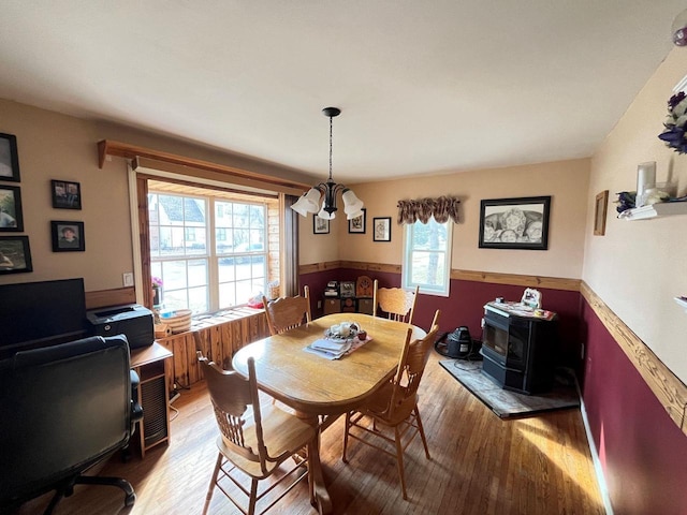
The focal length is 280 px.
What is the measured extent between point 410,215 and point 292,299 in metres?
2.24

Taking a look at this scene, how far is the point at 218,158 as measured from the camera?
9.52 feet

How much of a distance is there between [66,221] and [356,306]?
3348 mm

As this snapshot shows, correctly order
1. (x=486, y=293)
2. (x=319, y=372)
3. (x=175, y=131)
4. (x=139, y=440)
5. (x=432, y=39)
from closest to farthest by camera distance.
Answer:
1. (x=432, y=39)
2. (x=319, y=372)
3. (x=139, y=440)
4. (x=175, y=131)
5. (x=486, y=293)

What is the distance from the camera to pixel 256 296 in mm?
3566

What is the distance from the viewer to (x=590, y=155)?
9.48 feet

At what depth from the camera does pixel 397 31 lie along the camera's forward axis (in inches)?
45.1

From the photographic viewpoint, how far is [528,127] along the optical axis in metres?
2.17

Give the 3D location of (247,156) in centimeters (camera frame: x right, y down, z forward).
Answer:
(-103, -109, 306)

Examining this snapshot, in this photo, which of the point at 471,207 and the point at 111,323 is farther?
the point at 471,207

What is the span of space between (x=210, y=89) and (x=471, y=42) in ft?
4.49

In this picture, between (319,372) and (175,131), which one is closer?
(319,372)

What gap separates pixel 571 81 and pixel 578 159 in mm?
1972

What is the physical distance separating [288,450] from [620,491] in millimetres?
1701

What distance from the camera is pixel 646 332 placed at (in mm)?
1271

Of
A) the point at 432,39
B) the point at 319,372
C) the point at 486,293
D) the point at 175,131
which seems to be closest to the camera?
the point at 432,39

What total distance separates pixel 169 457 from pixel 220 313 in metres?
1.53

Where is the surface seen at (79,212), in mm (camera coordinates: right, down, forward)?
(-1930, -326, 2084)

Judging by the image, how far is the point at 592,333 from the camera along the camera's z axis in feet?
7.96

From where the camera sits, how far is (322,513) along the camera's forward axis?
152 cm

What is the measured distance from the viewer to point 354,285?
4.48 meters

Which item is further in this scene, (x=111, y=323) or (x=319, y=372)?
(x=111, y=323)

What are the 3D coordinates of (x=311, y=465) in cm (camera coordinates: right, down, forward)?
(-18, 116, 159)
